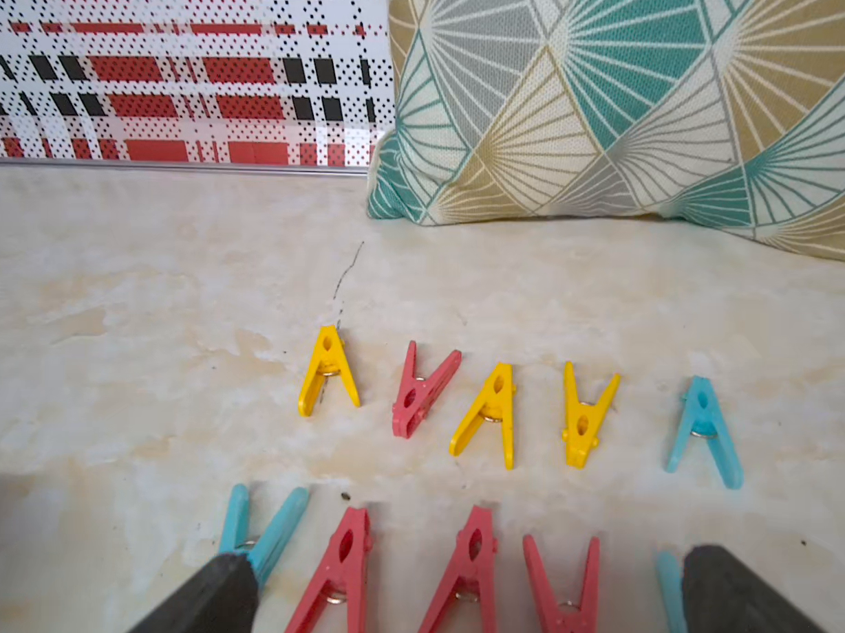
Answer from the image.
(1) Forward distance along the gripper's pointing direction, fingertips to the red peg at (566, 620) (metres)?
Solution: About 0.040 m
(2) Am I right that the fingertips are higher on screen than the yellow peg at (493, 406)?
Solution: Nope
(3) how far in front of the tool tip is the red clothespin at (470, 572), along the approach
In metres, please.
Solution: About 0.055 m
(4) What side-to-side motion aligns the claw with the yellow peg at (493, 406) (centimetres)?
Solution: 1.5 cm right
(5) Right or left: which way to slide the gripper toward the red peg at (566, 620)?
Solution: Right
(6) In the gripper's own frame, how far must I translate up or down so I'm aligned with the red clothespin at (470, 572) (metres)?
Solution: 0.069 m down
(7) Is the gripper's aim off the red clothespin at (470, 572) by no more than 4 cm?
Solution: Nope
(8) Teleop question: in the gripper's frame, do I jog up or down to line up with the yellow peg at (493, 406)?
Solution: Down
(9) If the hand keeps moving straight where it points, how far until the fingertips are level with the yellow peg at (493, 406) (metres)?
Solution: About 0.129 m
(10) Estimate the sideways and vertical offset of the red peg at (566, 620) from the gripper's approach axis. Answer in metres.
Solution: 0.036 m right / 0.072 m down
